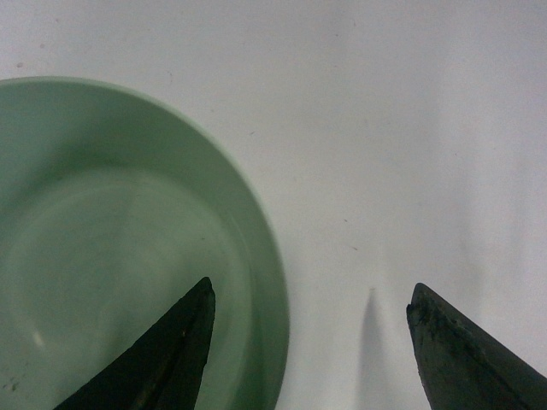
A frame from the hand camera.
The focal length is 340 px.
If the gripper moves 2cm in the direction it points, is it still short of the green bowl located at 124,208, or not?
yes

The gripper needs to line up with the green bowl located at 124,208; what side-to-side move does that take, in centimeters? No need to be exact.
7 to the left

